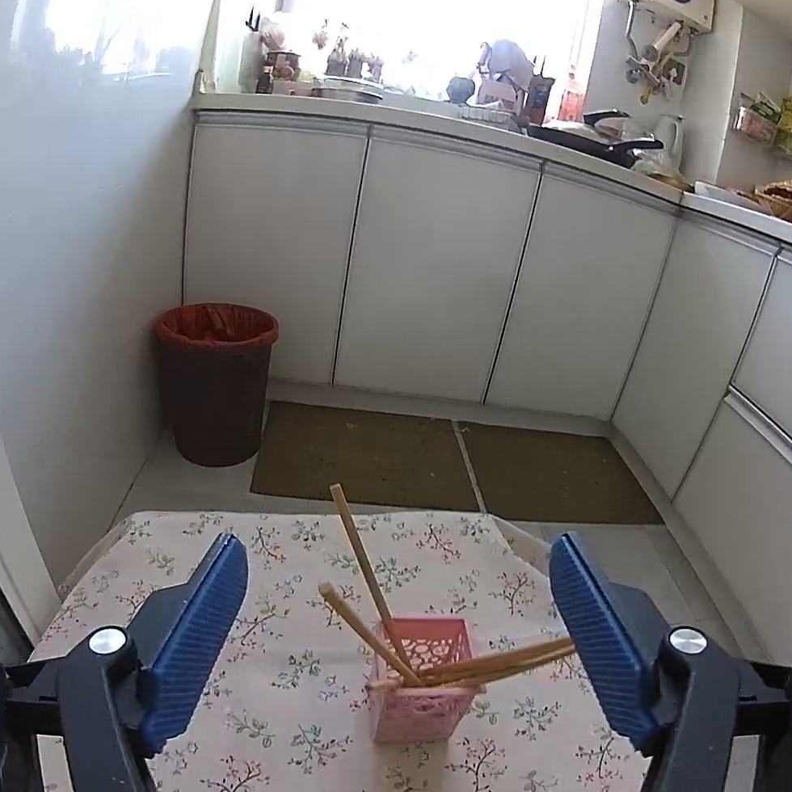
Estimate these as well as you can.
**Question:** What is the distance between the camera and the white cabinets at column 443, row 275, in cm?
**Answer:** Close to 114.1 centimetres.

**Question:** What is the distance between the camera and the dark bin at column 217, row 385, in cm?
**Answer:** Close to 93.2 centimetres.

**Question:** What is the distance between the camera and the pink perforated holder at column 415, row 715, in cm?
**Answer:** Close to 33.6 centimetres.

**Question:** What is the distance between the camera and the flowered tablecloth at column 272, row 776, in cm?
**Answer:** Close to 31.2 centimetres.

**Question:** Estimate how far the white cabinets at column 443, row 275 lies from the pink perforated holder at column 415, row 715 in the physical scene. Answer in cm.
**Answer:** I get 98.5 centimetres.

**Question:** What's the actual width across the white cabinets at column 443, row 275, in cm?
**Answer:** I'd estimate 39.2 centimetres.

